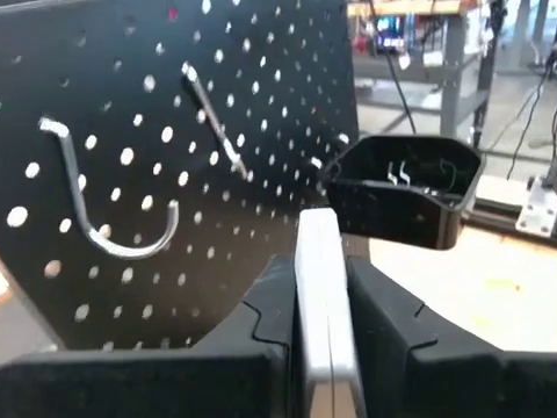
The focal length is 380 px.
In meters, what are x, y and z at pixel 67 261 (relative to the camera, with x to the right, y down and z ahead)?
(-0.084, 0.021, 0.153)

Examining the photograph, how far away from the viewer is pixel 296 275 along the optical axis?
9.0 cm

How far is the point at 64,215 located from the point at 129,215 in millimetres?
26

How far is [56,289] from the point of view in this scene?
151 millimetres

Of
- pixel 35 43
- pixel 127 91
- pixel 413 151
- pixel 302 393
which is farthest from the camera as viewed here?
pixel 413 151

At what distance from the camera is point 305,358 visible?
6.9 centimetres

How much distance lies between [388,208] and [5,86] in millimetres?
216

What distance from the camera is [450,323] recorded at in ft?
0.22

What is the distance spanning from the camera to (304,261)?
0.09m

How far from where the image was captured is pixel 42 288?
14.7 centimetres

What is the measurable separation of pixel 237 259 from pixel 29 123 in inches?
4.74

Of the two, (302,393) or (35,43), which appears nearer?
(302,393)

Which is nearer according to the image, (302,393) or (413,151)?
(302,393)

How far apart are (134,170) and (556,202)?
0.63 m

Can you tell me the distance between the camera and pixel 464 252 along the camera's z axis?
1.864 ft

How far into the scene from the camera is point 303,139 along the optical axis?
0.830 ft

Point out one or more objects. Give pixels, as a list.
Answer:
- grey level [319, 307]

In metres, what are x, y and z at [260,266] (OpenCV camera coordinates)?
(-0.011, 0.036, 0.233)
